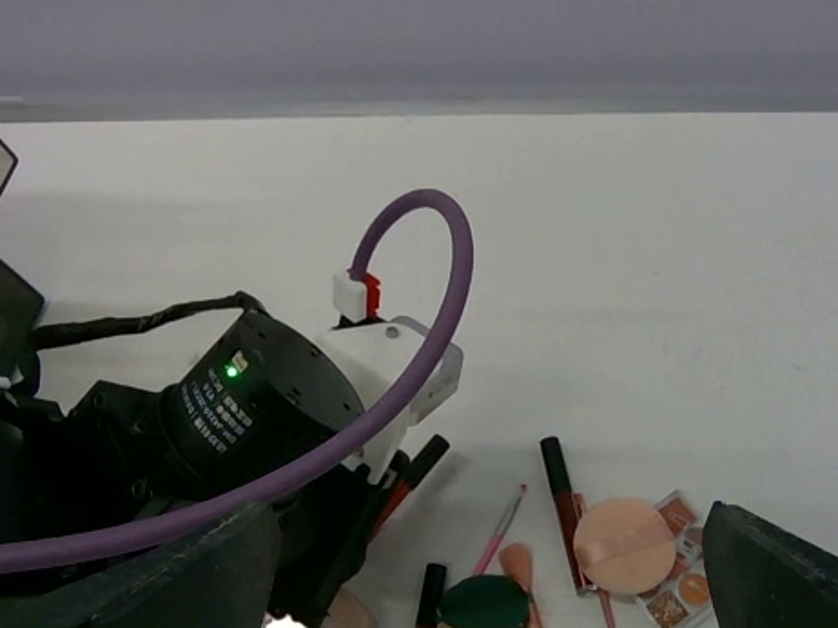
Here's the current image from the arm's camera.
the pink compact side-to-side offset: 80 millimetres to the right
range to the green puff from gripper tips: 272 millimetres
